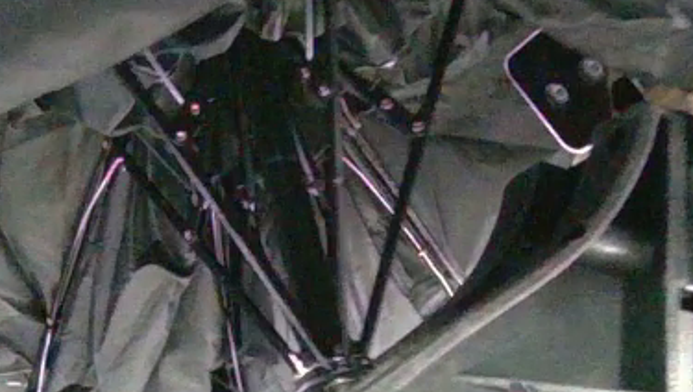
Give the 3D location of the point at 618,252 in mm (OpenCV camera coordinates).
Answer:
(67, 14, 196)

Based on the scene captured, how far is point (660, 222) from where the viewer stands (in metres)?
0.20

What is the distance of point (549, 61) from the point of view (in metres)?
0.27

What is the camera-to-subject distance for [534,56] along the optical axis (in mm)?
267

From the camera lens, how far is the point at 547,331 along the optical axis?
0.620 ft

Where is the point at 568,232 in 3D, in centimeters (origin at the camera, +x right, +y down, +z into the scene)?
(5.3, 0.9, 19.4)

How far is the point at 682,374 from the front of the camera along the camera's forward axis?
188mm

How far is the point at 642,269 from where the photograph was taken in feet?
0.64

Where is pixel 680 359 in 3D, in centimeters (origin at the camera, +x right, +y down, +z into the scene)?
(8.0, 3.9, 18.8)

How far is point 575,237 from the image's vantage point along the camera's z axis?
190 mm

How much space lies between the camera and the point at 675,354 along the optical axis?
0.18 m

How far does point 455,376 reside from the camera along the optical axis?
0.589 ft
